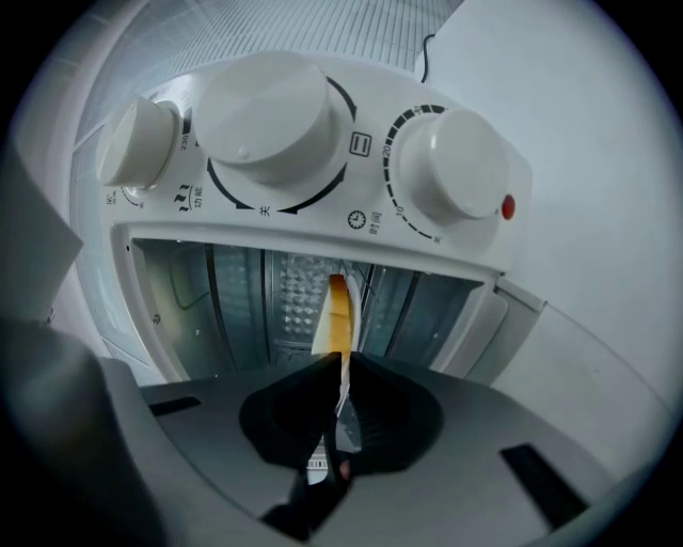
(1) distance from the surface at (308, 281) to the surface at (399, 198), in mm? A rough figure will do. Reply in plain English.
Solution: About 291 mm apart.
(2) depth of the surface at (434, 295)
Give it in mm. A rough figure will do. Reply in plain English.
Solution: Maybe 134 mm.
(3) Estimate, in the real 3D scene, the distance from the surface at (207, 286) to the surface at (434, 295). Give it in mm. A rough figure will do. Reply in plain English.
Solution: About 207 mm.
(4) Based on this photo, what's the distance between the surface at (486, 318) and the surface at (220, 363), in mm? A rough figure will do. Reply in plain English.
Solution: I'd say 256 mm.
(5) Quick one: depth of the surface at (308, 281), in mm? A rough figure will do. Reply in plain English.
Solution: Around 326 mm.
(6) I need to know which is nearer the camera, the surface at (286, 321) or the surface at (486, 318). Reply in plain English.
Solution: The closer one is the surface at (486, 318).
